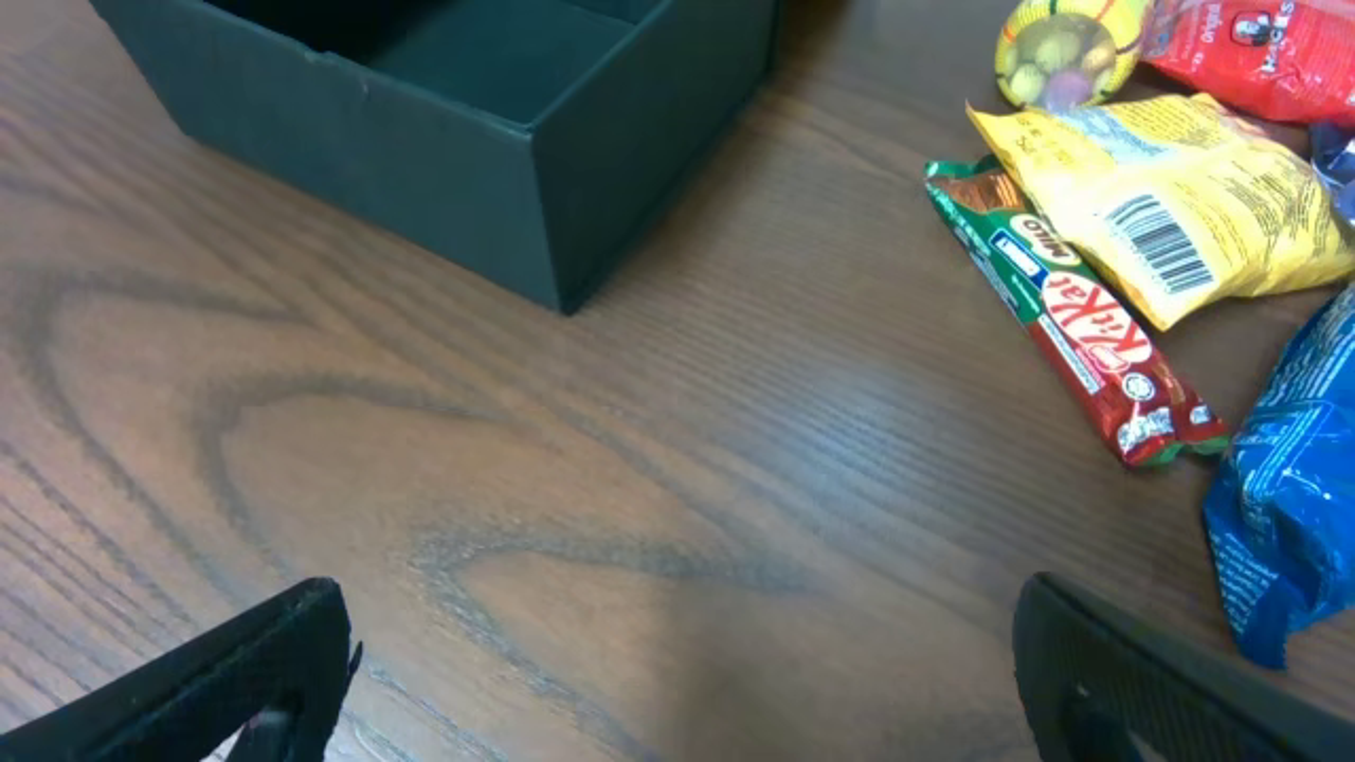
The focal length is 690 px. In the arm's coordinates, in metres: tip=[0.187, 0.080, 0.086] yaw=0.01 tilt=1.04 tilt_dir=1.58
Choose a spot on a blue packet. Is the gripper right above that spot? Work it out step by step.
Blue packet: pixel (1281, 494)
Going straight down, the gripper lands at: (668, 733)
Offset right in the image ≈ 0.154 m
Offset up in the image ≈ 0.050 m
Image right, in the arm's axes = (cos(yaw), sin(yaw)) = (cos(0.01), sin(0.01)) = (1.000, 0.010)
Image up, in the arm's axes = (-sin(yaw), cos(yaw)) = (-0.010, 1.000)
Move = offset right * image right + offset up * image up = 0.154 * (1.000, 0.010) + 0.050 * (-0.010, 1.000) = (0.153, 0.052) m
Target = tip + move = (0.187, 0.080) + (0.153, 0.052) = (0.340, 0.132) m
Length of the move = sqrt(0.153^2 + 0.052^2) = 0.162 m
Lined up (within 0.02 m)? 0.162 >= 0.02, so no
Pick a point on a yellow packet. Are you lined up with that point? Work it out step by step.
Yellow packet: pixel (1182, 200)
Going straight down, the gripper lands at: (668, 733)
Offset right in the image ≈ 0.169 m
Offset up in the image ≈ 0.154 m
Image right, in the arm's axes = (cos(yaw), sin(yaw)) = (cos(0.01), sin(0.01)) = (1.000, 0.010)
Image up, in the arm's axes = (-sin(yaw), cos(yaw)) = (-0.010, 1.000)
Move = offset right * image right + offset up * image up = 0.169 * (1.000, 0.010) + 0.154 * (-0.010, 1.000) = (0.167, 0.156) m
Target = tip + move = (0.187, 0.080) + (0.167, 0.156) = (0.354, 0.236) m
Length of the move = sqrt(0.167^2 + 0.156^2) = 0.229 m
Lined up (within 0.02 m)? 0.229 >= 0.02, so no
